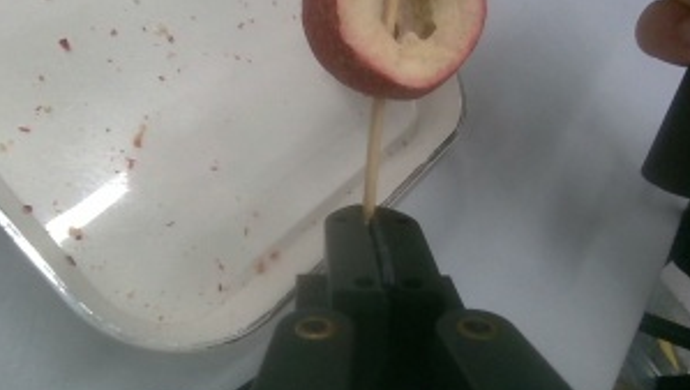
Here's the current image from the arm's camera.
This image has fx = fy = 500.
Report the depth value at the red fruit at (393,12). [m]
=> approximately 0.07 m
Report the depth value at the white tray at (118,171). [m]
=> approximately 0.12 m
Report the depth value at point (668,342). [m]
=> approximately 1.32 m
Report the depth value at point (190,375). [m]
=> approximately 0.11 m
